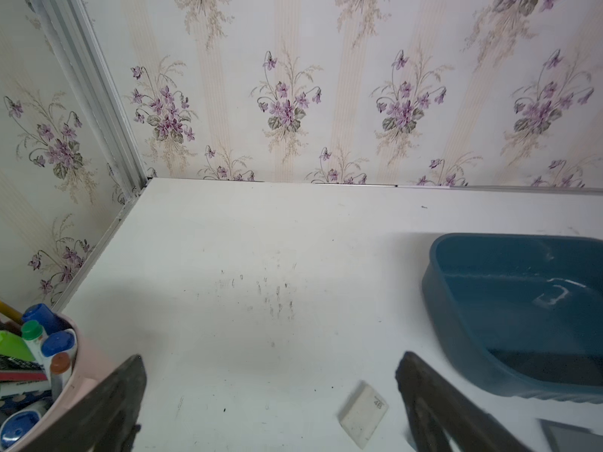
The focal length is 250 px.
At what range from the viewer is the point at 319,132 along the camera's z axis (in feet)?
1.602

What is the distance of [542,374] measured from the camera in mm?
293

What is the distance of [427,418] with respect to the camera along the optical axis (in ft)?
0.284

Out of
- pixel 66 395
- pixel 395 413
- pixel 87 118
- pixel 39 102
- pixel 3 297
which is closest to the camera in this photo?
pixel 66 395

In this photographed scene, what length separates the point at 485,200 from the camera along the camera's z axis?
0.508m

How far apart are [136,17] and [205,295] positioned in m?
0.407

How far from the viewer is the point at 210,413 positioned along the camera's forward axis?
0.243m

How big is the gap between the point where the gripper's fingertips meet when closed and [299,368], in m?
0.208

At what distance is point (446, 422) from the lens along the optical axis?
7.6 centimetres

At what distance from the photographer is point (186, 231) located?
0.403 meters

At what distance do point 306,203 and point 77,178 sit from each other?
0.393 meters

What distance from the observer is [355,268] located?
0.376m

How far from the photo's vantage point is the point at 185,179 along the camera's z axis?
0.499 meters

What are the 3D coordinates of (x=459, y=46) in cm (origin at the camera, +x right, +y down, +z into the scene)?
(24.2, -26.1, 42.2)

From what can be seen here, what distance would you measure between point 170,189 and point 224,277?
235 millimetres

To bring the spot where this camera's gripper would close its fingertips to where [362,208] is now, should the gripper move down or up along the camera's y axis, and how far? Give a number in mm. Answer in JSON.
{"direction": "up", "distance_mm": 78}

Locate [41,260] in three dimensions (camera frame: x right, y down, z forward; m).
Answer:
(-0.381, 0.047, 0.330)

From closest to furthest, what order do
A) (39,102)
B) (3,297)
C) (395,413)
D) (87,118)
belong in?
(395,413)
(3,297)
(39,102)
(87,118)

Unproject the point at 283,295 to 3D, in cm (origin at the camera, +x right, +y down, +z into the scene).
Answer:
(-2.5, 8.7, 33.7)

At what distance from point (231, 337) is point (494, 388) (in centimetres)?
26.6

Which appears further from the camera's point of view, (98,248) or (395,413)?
(98,248)

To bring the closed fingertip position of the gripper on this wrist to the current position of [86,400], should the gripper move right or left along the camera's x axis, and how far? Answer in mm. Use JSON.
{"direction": "left", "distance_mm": 49}

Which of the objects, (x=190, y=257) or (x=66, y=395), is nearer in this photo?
(x=66, y=395)

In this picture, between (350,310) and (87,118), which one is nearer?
(350,310)

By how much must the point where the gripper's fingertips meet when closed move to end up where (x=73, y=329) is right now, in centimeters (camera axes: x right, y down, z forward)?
(-15.8, 2.3, 7.6)

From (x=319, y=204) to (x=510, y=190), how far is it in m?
0.381

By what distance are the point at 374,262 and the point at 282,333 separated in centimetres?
16.8
